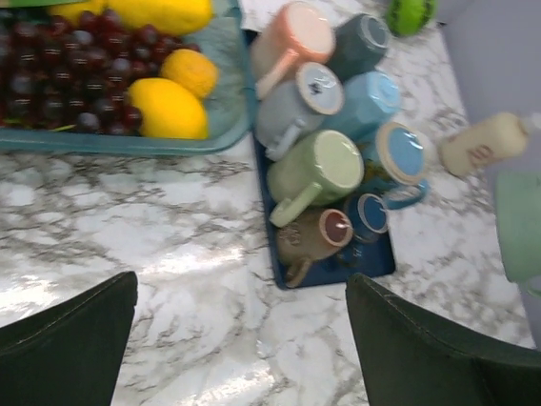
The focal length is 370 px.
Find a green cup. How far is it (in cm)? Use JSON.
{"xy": [525, 195], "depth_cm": 28.1}
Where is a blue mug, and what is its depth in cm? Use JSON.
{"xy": [391, 152], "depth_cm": 44.4}
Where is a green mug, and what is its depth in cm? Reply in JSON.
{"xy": [320, 171], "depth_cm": 41.4}
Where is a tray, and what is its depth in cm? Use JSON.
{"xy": [220, 48], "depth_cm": 49.7}
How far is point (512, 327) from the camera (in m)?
0.69
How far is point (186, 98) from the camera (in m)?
0.38
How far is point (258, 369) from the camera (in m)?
0.42
